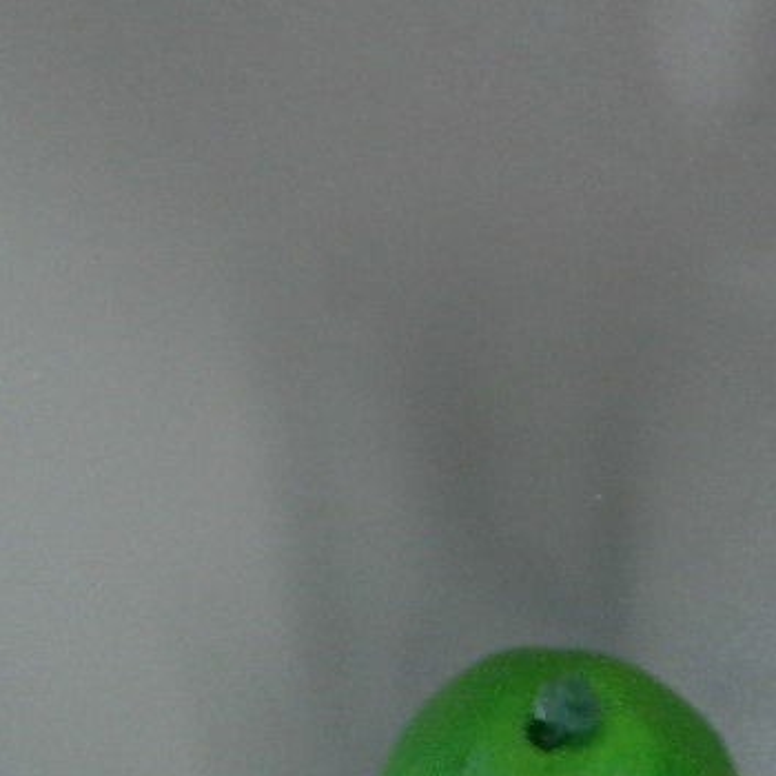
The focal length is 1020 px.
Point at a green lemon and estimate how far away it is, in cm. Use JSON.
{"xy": [550, 748], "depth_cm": 13.6}
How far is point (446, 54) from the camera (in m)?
0.19
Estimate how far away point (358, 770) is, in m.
0.28
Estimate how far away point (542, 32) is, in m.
0.18
